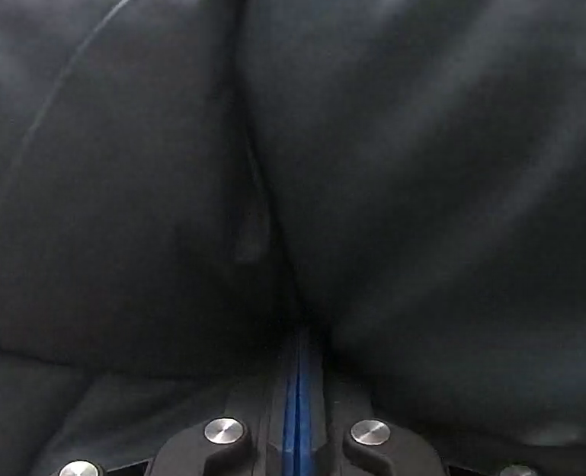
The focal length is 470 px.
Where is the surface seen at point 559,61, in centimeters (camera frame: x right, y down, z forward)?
(4.1, -2.7, 6.1)

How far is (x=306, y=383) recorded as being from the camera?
0.09m

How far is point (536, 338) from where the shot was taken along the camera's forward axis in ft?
0.24

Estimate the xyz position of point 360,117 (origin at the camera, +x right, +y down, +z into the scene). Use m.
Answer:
(0.013, -0.022, 0.085)

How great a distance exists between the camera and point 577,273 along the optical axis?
68 millimetres

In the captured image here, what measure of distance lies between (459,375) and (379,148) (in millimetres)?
45

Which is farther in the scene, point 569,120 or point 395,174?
point 395,174

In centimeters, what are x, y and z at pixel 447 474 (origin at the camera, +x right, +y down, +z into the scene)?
(2.3, 3.6, 6.3)

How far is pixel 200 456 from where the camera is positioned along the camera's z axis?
0.222 feet

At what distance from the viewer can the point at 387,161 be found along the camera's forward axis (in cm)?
8.4

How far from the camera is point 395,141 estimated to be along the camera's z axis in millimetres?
82

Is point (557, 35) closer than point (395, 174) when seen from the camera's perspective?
Yes

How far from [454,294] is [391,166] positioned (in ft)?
0.09

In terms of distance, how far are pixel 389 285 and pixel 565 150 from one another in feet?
0.14

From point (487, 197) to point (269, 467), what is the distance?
0.06m

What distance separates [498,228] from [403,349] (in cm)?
3.2

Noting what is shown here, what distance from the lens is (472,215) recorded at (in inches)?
3.08

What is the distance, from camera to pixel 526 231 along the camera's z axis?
0.07 m

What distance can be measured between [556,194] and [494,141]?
0.01 m

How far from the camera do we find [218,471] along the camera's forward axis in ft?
0.22
